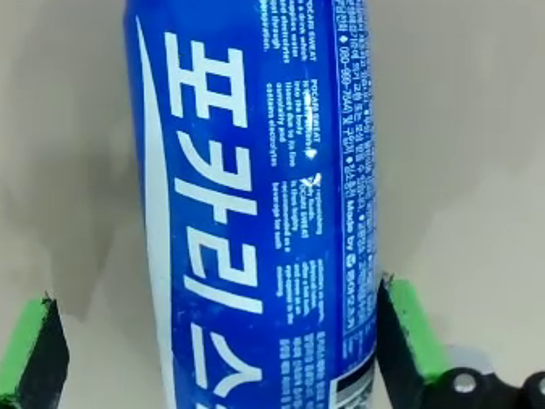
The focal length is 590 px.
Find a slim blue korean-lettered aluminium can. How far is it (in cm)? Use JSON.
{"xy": [248, 42], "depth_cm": 10.2}
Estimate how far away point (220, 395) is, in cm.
11.3
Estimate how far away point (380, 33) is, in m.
0.147
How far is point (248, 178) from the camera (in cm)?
10.5
